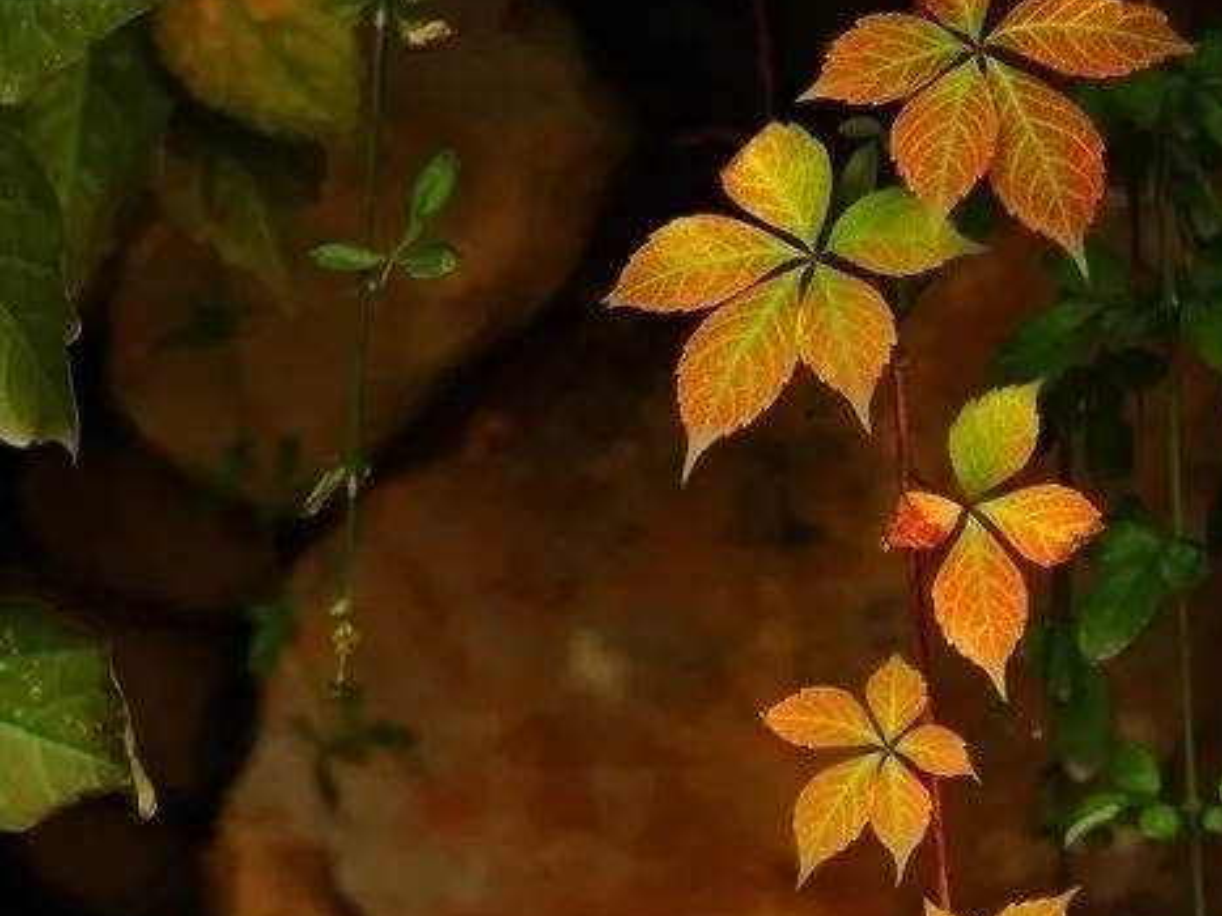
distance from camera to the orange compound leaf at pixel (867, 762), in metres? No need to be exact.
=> Its depth is about 1.08m.
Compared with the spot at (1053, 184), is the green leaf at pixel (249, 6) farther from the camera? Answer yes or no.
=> yes
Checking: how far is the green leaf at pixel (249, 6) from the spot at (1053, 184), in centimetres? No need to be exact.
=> Just about 32cm.
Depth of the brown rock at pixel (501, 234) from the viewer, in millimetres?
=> The camera is 1357mm from the brown rock at pixel (501, 234).
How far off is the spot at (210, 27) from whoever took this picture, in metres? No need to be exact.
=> Maybe 1.24m.
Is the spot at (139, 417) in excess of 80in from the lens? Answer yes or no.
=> no
